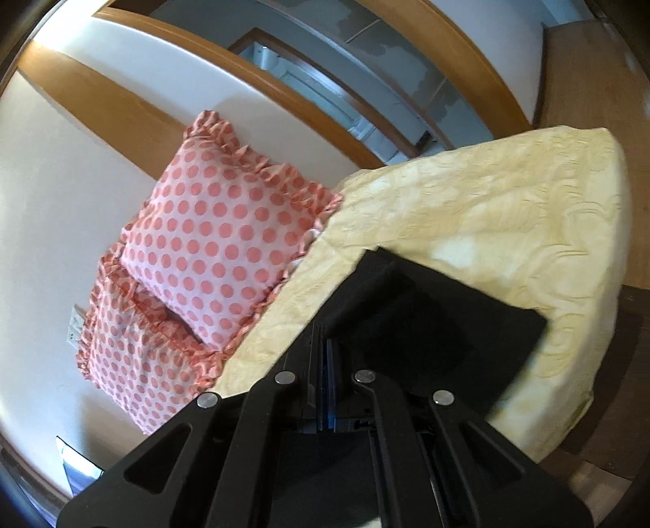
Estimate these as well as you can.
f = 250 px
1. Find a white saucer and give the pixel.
White saucer not visible
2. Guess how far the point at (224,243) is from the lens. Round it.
Roughly 46 centimetres
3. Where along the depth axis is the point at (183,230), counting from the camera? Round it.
Roughly 46 centimetres
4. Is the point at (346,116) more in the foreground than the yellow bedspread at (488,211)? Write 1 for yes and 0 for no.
0
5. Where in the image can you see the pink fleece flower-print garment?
Not in the image
